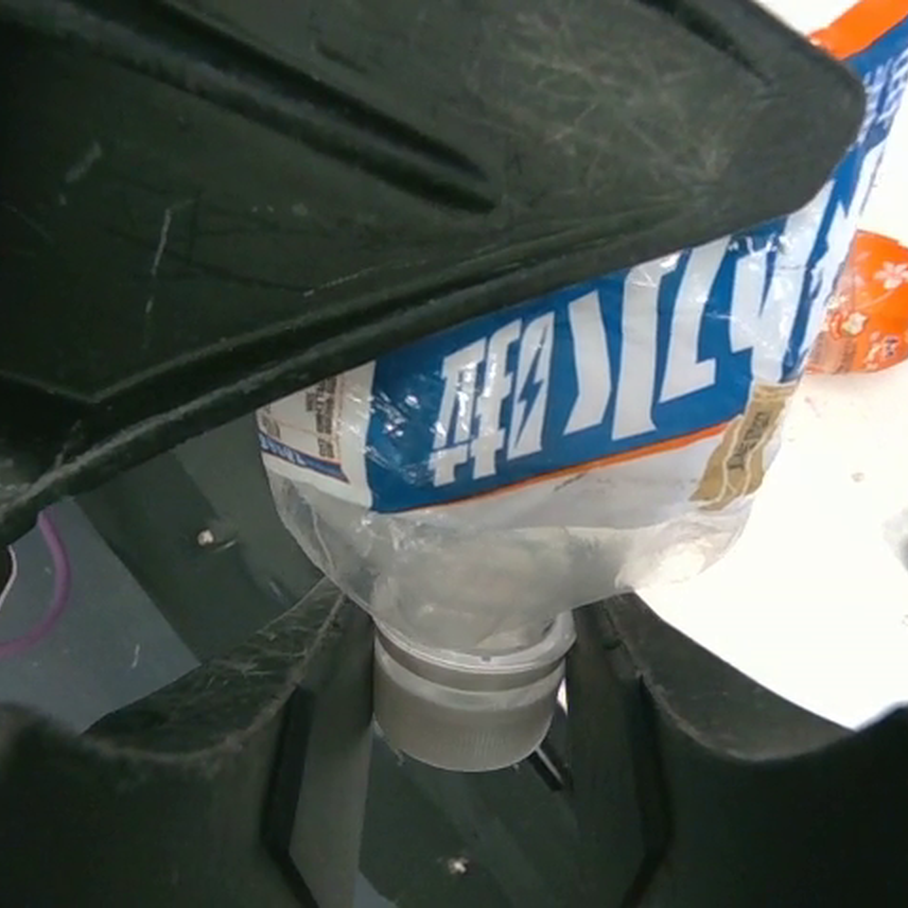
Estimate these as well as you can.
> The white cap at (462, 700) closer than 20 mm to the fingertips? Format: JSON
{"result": false}
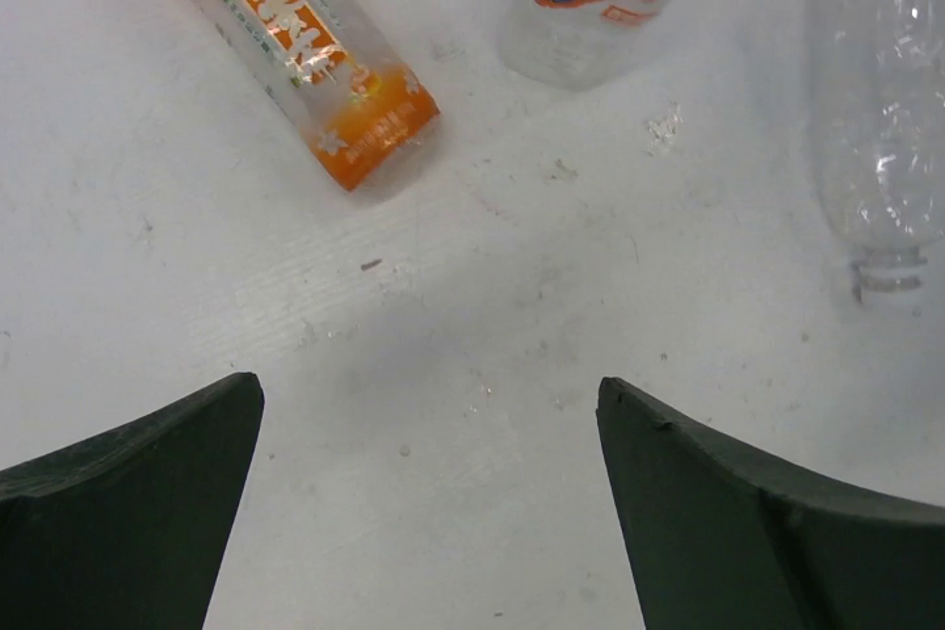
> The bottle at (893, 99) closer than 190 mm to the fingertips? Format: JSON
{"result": false}
